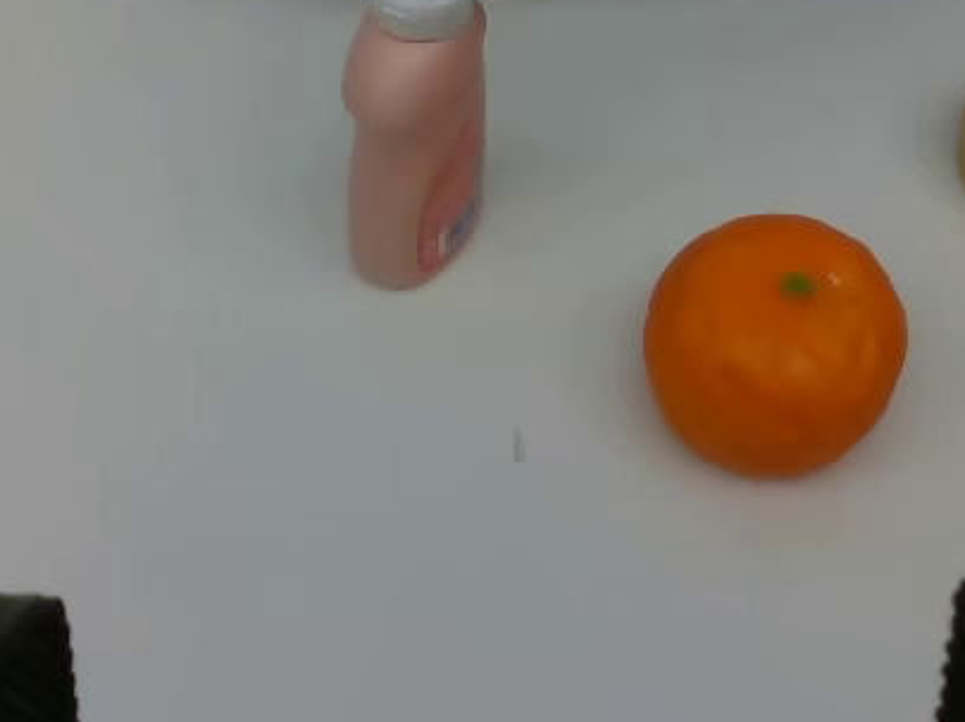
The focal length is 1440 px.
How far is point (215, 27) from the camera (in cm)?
51.6
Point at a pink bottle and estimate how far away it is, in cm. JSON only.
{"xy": [415, 79], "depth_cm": 39.0}
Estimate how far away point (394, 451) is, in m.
0.418
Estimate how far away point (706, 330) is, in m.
0.390
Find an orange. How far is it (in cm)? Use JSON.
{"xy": [775, 320], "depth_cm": 38.6}
